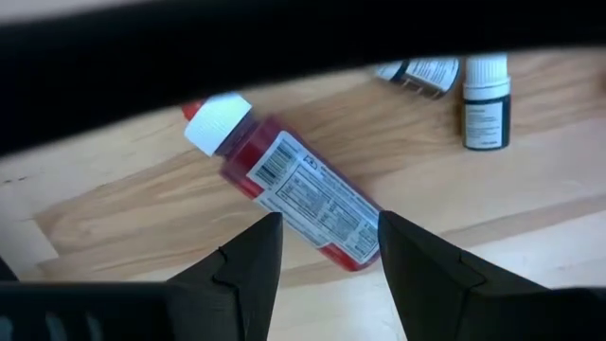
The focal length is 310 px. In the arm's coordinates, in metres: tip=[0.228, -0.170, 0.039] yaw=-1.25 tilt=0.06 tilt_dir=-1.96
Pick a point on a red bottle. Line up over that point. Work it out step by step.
Red bottle: at (278, 171)
Going straight down, the gripper lands at: (326, 199)
Gap right in the picture ≈ -0.019 m
Gap up in the picture ≈ 0.014 m
Picture right, in the arm's axes = (cos(yaw), sin(yaw)) = (cos(-1.25), sin(-1.25)) = (0.315, -0.949)
Picture up, in the arm's axes = (-sin(yaw), cos(yaw)) = (0.949, 0.315)
Move = gap right × picture right + gap up × picture up = -0.019 × (0.315, -0.949) + 0.014 × (0.949, 0.315) = (0.007, 0.022) m
New position = tip + move = (0.228, -0.170) + (0.007, 0.022) = (0.235, -0.148) m
Length of the move = √(0.007² + 0.022²) = 0.023 m
Lined up before moving (within 0.02 m)? 0.023 ≥ 0.02, so no
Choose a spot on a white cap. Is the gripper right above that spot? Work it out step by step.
White cap: at (225, 108)
Going straight down, the gripper lands at: (326, 199)
Gap right in the picture ≈ -0.039 m
Gap up in the picture ≈ 0.037 m
Picture right, in the arm's axes = (cos(yaw), sin(yaw)) = (cos(-1.25), sin(-1.25)) = (0.315, -0.949)
Picture up, in the arm's axes = (-sin(yaw), cos(yaw)) = (0.949, 0.315)
Move = gap right × picture right + gap up × picture up = -0.039 × (0.315, -0.949) + 0.037 × (0.949, 0.315) = (0.023, 0.049) m
New position = tip + move = (0.228, -0.170) + (0.023, 0.049) = (0.251, -0.121) m
Length of the move = √(0.023² + 0.049²) = 0.054 m
Lined up (within 0.02 m)? 0.054 ≥ 0.02, so no
